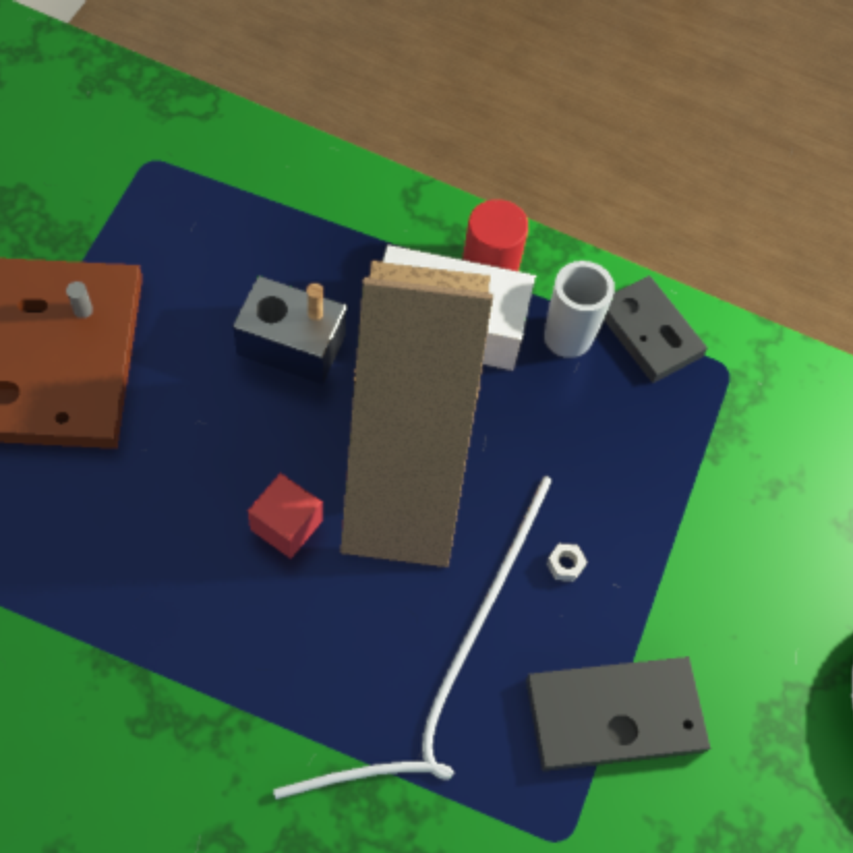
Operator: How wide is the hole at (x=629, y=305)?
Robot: 12 mm
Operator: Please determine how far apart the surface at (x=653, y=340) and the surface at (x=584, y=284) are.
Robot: 61 mm
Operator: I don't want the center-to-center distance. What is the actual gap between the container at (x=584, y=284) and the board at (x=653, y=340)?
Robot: 12 mm
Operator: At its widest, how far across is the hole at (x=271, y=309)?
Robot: 20 mm
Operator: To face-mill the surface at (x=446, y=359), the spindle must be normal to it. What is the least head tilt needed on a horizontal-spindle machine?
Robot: 24°
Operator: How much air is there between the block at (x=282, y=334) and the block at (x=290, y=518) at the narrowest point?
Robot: 81 mm
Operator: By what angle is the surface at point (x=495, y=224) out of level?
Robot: 0°
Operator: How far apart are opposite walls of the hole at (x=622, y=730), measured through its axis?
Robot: 17 mm
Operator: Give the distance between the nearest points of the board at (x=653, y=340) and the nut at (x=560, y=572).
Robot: 131 mm
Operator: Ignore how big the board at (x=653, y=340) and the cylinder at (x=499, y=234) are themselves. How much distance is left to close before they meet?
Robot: 57 mm
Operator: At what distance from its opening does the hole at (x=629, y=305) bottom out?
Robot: 4 mm
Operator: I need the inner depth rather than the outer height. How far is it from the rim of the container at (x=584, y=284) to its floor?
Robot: 56 mm
